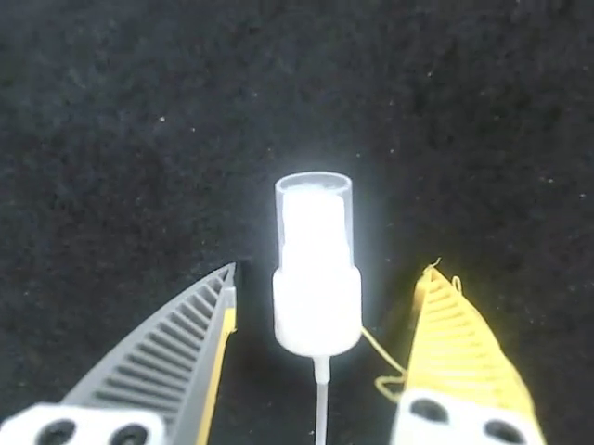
### Where along the depth axis is point (579, 195), counting from the camera?
10.8 cm.

### Could you check which is nearer to the camera, point (306, 374) or point (463, 76)?
Point (463, 76).

### In this image, which is closer: point (417, 166) or point (258, 409)?
Point (417, 166).

### Tell me if point (352, 38) is beyond 4 cm from the camera.
Yes.

### Quick one: depth of point (381, 54)?
9.1 cm.

